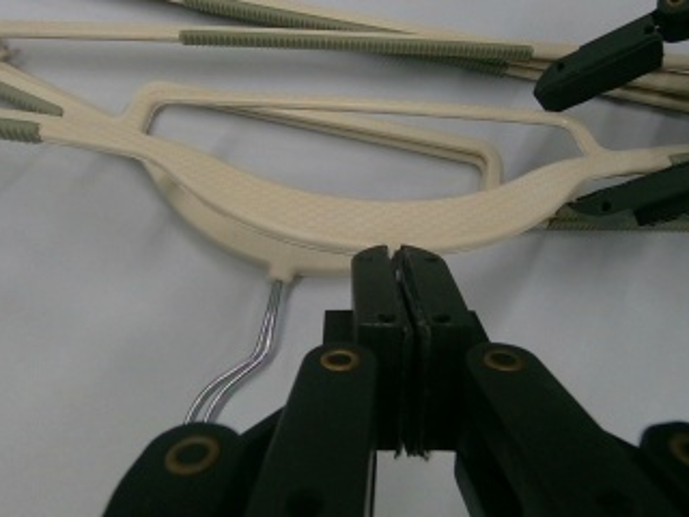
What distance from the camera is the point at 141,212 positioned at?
0.18m

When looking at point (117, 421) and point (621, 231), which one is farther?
point (621, 231)

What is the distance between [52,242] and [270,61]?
119 mm

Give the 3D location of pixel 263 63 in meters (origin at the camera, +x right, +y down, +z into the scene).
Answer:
(-0.037, -0.088, 0.211)

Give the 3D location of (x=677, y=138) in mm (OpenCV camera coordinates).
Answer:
(149, -54, 207)

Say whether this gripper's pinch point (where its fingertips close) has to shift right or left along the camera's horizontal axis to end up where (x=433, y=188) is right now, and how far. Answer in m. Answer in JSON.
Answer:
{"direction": "right", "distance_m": 0.027}

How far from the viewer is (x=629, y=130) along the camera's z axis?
0.21 m

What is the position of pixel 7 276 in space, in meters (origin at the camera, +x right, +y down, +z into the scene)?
(-0.126, 0.007, 0.173)

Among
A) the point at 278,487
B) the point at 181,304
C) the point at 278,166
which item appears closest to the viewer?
the point at 278,487

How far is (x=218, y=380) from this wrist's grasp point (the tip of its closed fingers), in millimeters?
83

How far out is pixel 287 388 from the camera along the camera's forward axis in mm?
165

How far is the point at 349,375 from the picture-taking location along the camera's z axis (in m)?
0.07

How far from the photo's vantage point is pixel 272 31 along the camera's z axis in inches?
8.17

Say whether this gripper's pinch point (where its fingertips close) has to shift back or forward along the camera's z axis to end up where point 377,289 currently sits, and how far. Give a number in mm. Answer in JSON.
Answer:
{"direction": "back", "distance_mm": 30}

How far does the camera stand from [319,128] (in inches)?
7.84

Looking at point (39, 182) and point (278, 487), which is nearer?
point (278, 487)

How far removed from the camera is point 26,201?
184 millimetres

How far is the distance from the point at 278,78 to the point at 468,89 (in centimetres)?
8.6

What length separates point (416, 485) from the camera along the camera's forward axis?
0.16 metres

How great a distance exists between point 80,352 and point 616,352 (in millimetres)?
196

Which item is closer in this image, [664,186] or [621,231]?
[664,186]

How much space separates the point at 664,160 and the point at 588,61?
44 mm

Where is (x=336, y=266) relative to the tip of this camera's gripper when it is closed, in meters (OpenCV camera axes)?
(-0.013, -0.005, 0.064)

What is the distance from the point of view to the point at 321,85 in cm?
20.9

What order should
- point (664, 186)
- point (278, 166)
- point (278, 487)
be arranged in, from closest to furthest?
point (278, 487)
point (664, 186)
point (278, 166)

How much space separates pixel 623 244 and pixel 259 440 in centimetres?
18.0

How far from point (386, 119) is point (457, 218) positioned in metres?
0.11
